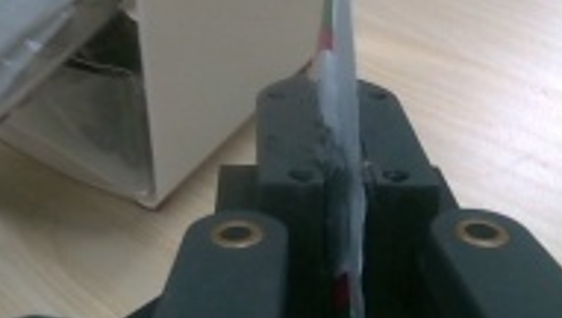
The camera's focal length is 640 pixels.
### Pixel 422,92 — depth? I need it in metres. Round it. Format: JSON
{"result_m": 0.34}

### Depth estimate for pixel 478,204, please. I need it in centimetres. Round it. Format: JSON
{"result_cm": 29}

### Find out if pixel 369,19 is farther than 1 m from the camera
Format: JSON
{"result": false}

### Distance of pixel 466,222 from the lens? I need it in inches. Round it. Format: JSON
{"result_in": 3}

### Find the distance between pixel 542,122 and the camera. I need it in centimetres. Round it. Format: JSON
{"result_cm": 33}

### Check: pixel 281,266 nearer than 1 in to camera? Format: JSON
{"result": false}

